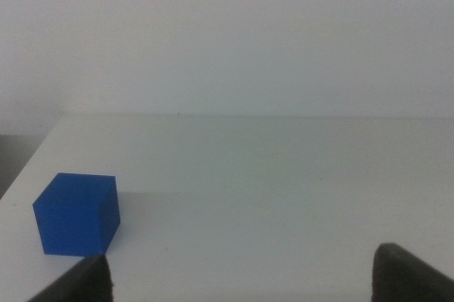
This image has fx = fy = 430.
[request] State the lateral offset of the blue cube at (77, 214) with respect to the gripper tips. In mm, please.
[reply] left: 128 mm
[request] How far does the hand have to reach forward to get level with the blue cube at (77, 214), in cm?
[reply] 20.8 cm
